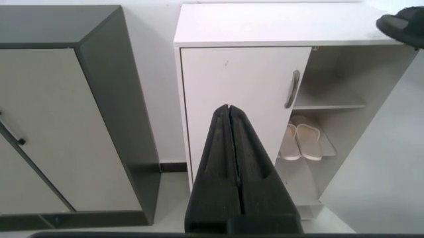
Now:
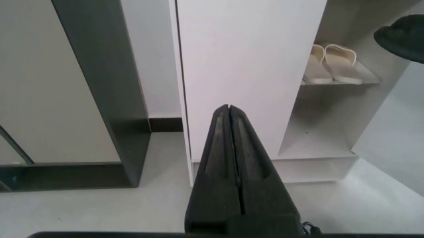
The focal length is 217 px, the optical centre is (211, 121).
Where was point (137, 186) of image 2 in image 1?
[152, 223]
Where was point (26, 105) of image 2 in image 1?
[79, 179]
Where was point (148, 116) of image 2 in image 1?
[159, 161]
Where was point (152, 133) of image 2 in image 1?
[162, 173]
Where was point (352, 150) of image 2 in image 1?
[319, 199]
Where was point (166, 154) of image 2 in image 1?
[174, 193]
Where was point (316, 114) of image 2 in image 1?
[295, 164]
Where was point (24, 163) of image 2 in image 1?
[69, 211]
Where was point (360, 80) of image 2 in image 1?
[319, 158]
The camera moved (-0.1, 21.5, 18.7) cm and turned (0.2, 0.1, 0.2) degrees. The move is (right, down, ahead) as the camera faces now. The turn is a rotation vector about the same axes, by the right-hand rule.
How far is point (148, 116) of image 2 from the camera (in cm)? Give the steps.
In image 1: (159, 161)
Lens distortion: small
With the camera's turn undone = (159, 161) rotated by (-0.2, -0.1, -0.2) degrees = (159, 162)
Disparity in y = 162 − 116 = 46 px
Pixels from centre = 162 − 121 = 41 px
Depth = (focal length × move down − pixels from centre × move ahead) ÷ disparity = (217 × 21.5 − 41 × 18.7) ÷ 46 = (4665.5 − 766.7) ÷ 46 = 3898.8 ÷ 46 = 84.8 cm
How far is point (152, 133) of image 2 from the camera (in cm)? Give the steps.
In image 1: (162, 173)
Lens distortion: small
With the camera's turn undone = (162, 173) rotated by (-0.2, -0.1, -0.2) degrees = (162, 174)
Disparity in y = 174 − 133 = 41 px
Pixels from centre = 174 − 121 = 53 px
Depth = (focal length × move down − pixels from centre × move ahead) ÷ disparity = (217 × 21.5 − 53 × 18.7) ÷ 41 = (4665.5 − 991.1) ÷ 41 = 3674.4 ÷ 41 = 89.6 cm
